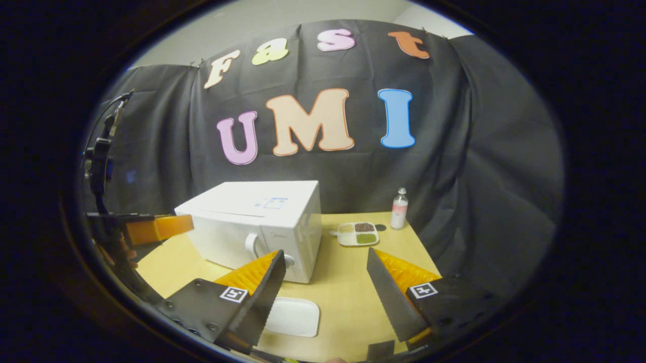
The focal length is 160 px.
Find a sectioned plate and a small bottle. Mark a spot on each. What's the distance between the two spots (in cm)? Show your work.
Sectioned plate: pixel (358, 234), depth ≈ 60.5 cm
Small bottle: pixel (399, 208), depth ≈ 57.2 cm
Difference in the image plane ≈ 19.4 cm
Depth difference = 60.5 - 57.2 = 3.3 cm
Straight-line distance = √(difference in the image plane² + depth difference²) = √(19.4² + 3.3²) = 19.7 cm
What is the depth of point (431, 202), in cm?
71.4
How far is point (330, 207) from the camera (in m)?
0.791
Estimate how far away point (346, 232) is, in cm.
63.1
